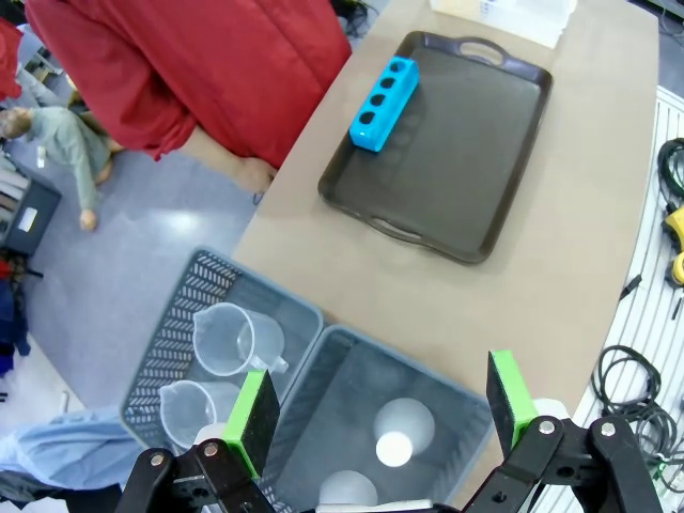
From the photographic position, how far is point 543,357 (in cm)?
49.3

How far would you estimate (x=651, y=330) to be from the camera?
1.849 ft

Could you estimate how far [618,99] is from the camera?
0.546 meters

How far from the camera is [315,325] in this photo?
1.879ft

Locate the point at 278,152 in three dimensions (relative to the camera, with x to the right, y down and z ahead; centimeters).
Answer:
(-13.4, -22.4, 75.9)

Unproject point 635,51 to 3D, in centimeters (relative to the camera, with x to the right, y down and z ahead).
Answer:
(60.4, -43.8, 55.3)

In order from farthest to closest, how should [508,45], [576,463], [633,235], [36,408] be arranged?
[36,408] > [508,45] > [633,235] > [576,463]

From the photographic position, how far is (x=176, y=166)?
6.448 feet

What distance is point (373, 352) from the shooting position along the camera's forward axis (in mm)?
547

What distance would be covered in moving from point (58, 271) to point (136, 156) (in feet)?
3.045

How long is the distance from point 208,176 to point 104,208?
79.9 centimetres

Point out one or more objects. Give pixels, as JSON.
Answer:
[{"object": "flasks", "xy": [405, 426]}]

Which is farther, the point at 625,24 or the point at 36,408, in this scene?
the point at 36,408

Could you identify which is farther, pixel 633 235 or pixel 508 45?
pixel 508 45

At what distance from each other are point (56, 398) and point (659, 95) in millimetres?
3064

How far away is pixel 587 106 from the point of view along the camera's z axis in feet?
1.832

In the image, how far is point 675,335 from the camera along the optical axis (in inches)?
21.46

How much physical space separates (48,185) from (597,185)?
296.3cm
